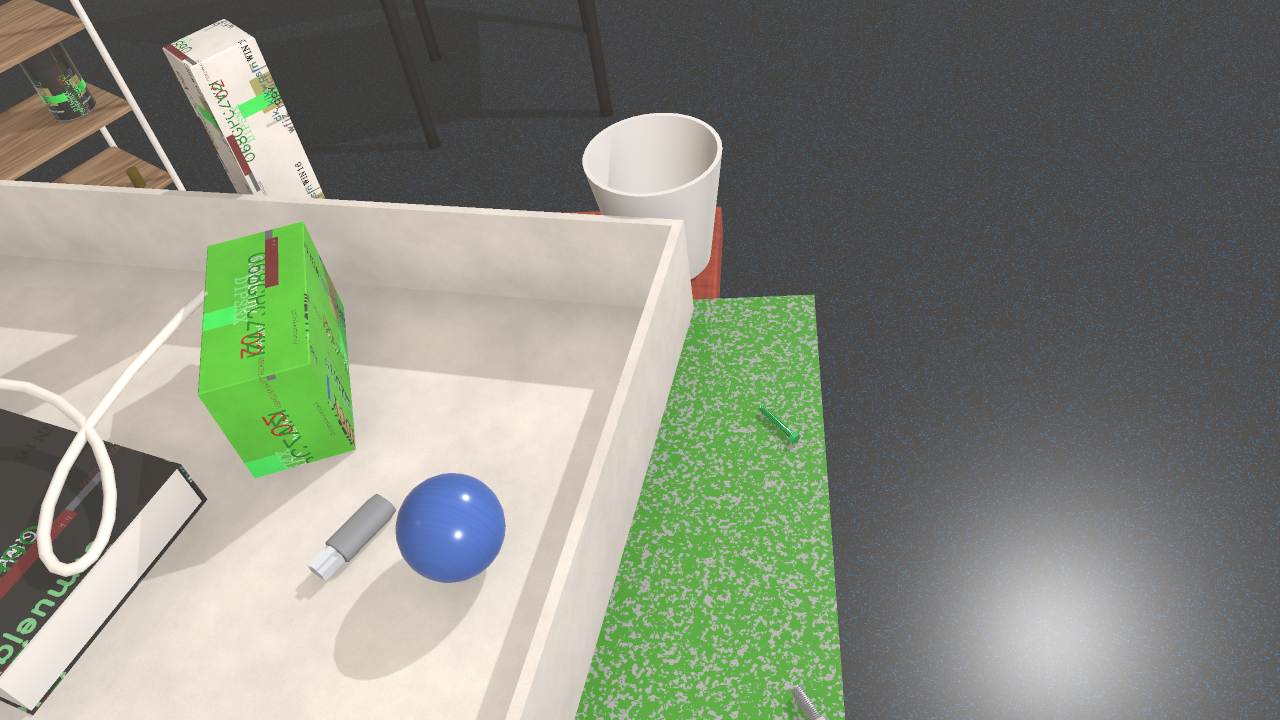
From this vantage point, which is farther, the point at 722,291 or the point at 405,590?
the point at 722,291

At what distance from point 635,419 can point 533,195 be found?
59.20 inches

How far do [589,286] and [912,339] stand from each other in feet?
3.432

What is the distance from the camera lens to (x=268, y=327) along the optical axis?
56.8cm

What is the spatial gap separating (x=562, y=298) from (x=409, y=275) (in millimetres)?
111

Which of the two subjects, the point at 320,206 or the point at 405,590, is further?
the point at 320,206

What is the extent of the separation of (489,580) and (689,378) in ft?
0.576

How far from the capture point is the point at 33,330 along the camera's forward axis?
2.353 feet

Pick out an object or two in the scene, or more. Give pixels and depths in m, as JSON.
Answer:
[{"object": "box", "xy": [275, 351], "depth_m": 0.554}]

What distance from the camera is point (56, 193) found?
2.343 ft

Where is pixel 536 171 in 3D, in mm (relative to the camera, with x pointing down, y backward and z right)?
(-388, -2030, -213)

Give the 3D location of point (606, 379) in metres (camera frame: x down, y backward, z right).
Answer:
(0.012, -0.615, -0.021)

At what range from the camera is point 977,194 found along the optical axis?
1810mm

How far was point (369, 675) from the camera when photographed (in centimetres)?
49.6

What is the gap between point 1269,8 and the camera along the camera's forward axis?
2109mm

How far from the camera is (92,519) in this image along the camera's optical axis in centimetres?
54.2

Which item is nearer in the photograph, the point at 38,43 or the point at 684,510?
the point at 684,510

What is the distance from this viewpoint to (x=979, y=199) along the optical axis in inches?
70.87
